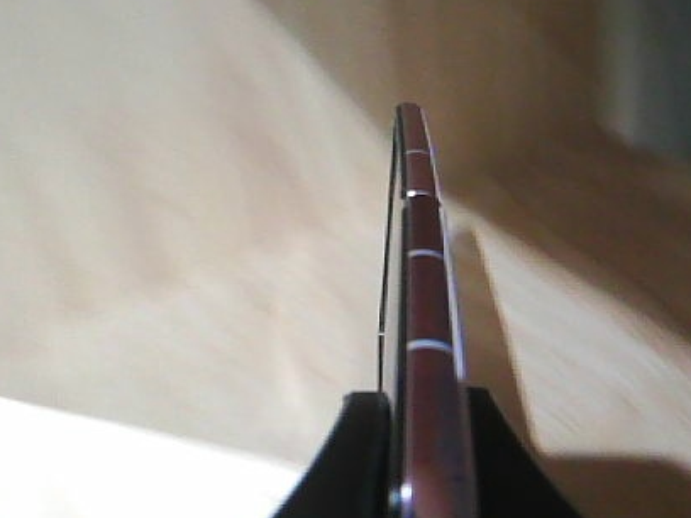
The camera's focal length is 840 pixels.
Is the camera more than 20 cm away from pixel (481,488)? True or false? false
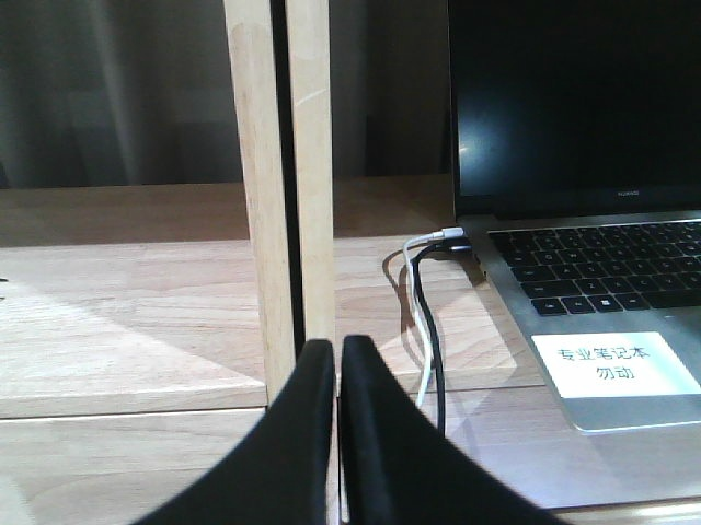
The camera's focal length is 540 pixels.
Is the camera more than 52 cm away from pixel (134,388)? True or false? false
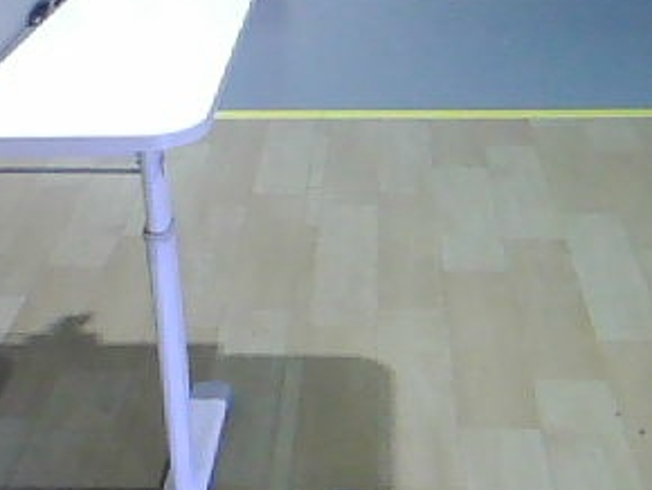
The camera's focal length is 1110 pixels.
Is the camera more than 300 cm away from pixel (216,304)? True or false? false
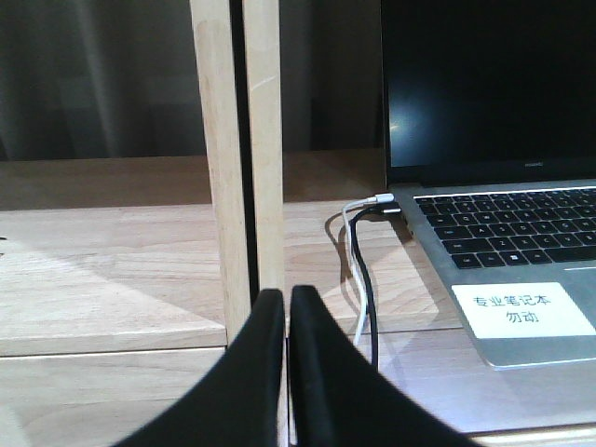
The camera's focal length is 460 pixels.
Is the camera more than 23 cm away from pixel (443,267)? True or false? true
